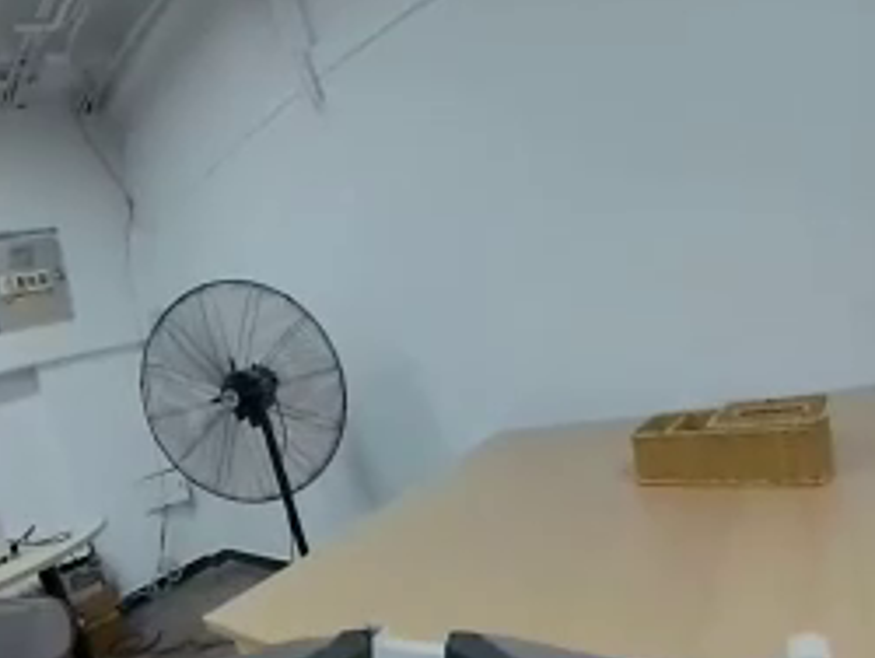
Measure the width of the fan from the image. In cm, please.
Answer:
82 centimetres
